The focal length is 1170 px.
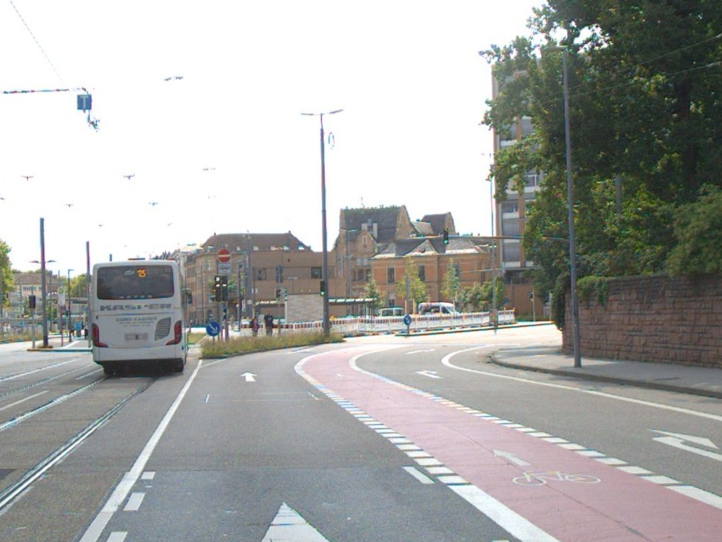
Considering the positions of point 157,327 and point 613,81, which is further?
point 613,81

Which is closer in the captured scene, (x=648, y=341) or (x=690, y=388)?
(x=690, y=388)

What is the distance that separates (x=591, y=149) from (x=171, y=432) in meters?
23.7

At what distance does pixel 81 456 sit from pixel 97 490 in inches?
119

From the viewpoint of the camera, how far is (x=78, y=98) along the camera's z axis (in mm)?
23555

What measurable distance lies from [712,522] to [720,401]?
38.9 feet

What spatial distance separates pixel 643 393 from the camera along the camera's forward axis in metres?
22.6

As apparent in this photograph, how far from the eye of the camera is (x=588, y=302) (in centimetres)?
3942

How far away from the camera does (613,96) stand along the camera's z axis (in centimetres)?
3720

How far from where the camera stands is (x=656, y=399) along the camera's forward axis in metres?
20.5

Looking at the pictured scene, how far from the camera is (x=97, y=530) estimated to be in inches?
332

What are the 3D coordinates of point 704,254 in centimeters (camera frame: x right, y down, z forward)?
(855, -38, 2961)

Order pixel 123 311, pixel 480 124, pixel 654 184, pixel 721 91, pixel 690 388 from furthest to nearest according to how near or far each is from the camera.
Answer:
pixel 480 124
pixel 654 184
pixel 721 91
pixel 123 311
pixel 690 388

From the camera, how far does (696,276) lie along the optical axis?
30391 millimetres

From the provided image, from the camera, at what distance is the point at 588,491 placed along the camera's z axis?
32.7 feet

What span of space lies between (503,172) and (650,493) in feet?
163

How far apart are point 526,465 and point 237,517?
391cm

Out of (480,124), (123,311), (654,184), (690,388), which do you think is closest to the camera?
(690,388)

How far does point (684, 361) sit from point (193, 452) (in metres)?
20.2

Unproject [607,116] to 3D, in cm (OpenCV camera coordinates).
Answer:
(774, -462, 3747)

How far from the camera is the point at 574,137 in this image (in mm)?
37610

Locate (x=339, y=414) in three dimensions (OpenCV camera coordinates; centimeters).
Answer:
(-35, 221, 1889)

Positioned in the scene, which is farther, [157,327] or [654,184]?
[654,184]
